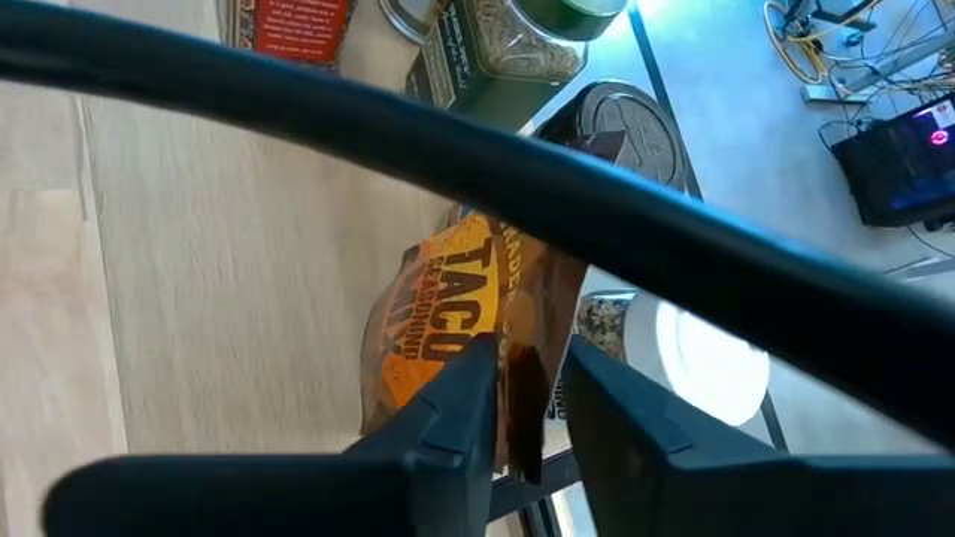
Sideways and up-down adjustment to point the claw at the white-lidded jar seen at (702, 358), in cm? Return JSON. Use signs: + is right and up.
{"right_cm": 4.8, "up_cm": -1.2}

Sideways and up-down adjustment to point the claw at the brown-orange taco packet seen at (440, 305), in cm? Return JSON. Use signs: + is right and up.
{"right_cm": -2.2, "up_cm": 0.3}

how far ahead along the gripper direction is the white-lidded jar seen at (702, 358)
In cm, please. Return JSON.
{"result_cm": 1.7}

